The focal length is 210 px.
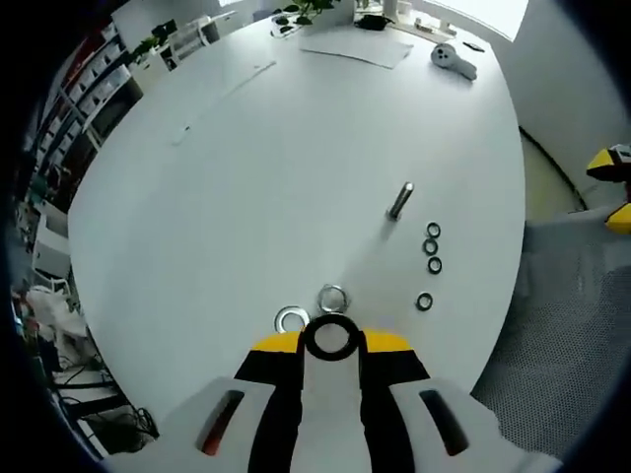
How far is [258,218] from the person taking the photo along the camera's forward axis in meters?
0.231

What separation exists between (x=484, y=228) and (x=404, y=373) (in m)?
0.243

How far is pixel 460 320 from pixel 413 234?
116 millimetres

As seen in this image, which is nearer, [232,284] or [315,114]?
[232,284]

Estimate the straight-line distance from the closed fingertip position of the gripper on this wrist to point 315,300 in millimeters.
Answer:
80

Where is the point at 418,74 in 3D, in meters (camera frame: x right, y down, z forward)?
(0.205, -0.370, 0.325)

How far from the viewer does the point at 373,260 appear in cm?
21.2

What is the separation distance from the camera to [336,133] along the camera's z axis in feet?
0.865

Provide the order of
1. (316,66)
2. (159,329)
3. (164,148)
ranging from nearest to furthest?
(159,329) < (164,148) < (316,66)

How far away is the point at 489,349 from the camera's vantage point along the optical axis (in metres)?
0.171

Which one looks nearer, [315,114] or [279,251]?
[279,251]

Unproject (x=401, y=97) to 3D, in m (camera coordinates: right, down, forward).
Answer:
(0.133, -0.253, 0.291)

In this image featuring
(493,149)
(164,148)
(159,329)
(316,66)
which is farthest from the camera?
(316,66)

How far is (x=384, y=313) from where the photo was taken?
7.70 inches

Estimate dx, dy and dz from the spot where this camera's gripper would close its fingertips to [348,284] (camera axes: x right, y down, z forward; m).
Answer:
(0.024, -0.005, 0.082)

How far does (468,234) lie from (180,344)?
15.13 inches

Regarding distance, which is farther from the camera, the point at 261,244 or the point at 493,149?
the point at 493,149

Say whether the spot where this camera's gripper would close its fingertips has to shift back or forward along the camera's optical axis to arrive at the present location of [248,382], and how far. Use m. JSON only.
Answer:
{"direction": "back", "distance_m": 0.067}

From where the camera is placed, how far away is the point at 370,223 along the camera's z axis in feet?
0.734

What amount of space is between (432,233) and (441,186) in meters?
0.068

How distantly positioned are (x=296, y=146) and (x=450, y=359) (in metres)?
0.326

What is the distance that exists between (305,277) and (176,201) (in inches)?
8.78

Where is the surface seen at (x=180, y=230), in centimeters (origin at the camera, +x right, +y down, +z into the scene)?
(-19.8, -1.2, 23.2)

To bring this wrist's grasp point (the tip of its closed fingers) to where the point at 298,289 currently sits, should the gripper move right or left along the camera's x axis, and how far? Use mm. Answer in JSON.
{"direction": "left", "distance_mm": 27}

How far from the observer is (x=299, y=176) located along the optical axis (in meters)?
0.244

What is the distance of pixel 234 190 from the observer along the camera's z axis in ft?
0.799

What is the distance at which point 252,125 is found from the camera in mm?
278
